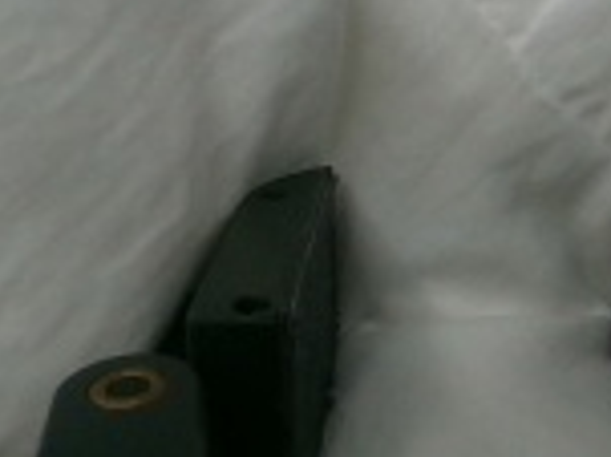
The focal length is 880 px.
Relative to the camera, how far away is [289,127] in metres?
0.14

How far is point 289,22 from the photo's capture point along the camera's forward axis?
137 millimetres

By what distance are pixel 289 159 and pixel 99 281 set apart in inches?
1.39

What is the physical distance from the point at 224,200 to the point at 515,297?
0.155 ft

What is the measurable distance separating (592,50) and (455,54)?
2.2cm

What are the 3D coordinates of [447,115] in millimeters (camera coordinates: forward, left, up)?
(137, -23, 18)

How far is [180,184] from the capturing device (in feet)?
0.41

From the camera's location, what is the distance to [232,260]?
0.299 feet

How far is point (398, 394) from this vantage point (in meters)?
0.12

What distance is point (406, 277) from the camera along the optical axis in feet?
0.44

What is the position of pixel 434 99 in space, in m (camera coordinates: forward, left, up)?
(0.138, -0.021, 0.021)

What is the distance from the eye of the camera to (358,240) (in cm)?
13.6

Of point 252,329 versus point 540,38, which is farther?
point 540,38

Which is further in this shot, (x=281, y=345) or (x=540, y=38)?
(x=540, y=38)

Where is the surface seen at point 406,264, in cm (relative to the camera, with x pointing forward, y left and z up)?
(13.5, -1.6, -0.6)

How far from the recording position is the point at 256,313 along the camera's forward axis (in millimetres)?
81

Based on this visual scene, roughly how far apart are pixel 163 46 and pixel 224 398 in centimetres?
6.6

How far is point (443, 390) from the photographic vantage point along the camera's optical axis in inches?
4.70

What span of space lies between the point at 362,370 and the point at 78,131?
0.169ft
